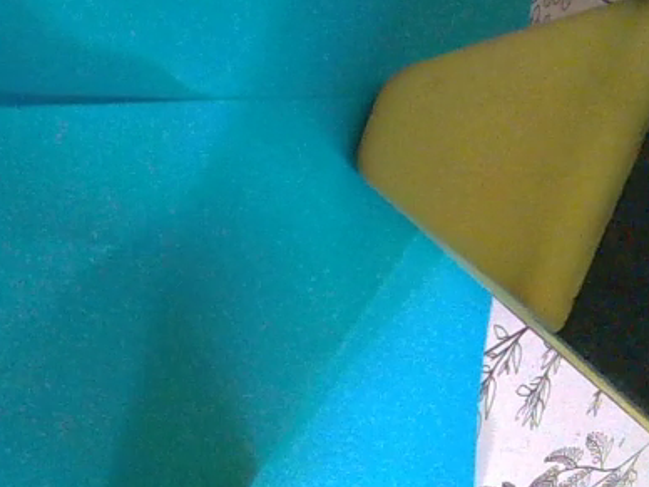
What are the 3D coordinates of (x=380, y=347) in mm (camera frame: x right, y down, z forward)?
(9, 17, 109)

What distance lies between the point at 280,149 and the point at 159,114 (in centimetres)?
1.8

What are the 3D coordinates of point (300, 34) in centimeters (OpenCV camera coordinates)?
(-0.3, -2.6, 8.5)

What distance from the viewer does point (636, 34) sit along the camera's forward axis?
0.067 metres

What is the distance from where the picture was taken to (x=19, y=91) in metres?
0.064

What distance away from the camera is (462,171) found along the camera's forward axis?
0.078 metres

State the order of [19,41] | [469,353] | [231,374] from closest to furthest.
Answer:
[19,41] < [231,374] < [469,353]

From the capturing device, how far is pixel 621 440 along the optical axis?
7.18 inches

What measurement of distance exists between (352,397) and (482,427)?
4.1 cm

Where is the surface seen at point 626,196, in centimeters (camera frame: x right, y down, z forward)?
(2.9, -0.4, 6.6)

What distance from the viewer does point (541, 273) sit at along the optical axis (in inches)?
2.71

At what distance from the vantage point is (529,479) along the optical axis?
0.153 m

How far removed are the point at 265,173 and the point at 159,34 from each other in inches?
0.86

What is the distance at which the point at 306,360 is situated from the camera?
0.098 metres

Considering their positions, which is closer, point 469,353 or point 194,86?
point 194,86

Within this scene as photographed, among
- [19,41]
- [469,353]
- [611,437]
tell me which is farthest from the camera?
[611,437]

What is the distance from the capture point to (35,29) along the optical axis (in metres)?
0.064

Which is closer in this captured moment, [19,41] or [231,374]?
[19,41]

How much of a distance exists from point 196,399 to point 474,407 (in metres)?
0.065

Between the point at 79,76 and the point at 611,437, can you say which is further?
the point at 611,437

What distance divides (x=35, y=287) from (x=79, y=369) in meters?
0.012

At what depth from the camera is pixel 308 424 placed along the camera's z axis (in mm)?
101
